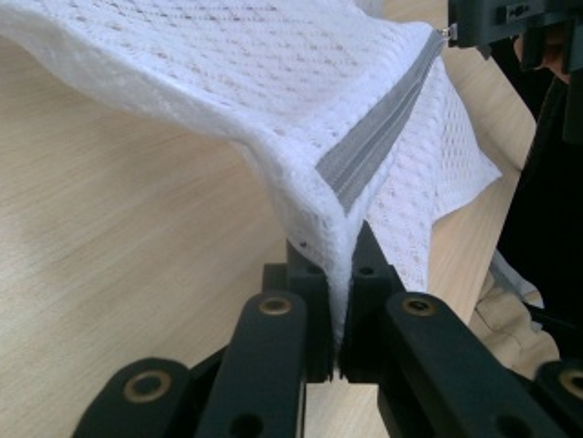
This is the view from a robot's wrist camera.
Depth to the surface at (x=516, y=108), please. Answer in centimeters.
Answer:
50.5cm
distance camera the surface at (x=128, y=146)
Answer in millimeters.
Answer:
148mm
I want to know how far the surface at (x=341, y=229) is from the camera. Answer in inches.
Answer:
3.5in
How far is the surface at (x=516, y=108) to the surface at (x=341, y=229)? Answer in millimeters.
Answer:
520mm
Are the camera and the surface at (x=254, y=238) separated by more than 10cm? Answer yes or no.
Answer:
yes
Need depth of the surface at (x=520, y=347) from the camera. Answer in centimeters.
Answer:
34.8cm
